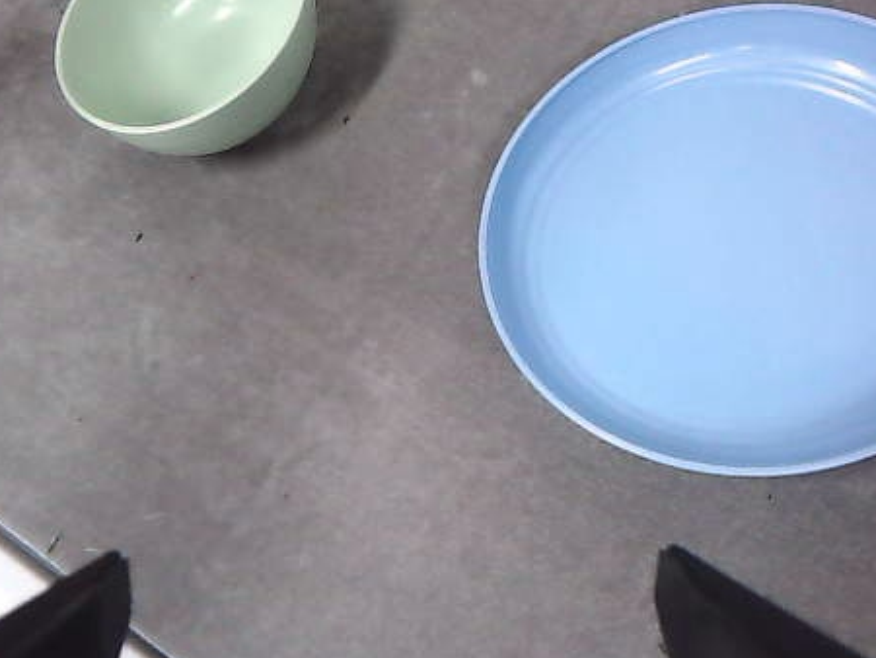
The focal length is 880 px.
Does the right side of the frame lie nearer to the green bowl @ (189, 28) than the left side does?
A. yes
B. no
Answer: B.
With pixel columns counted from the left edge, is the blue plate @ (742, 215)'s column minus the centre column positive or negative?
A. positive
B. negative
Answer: A.
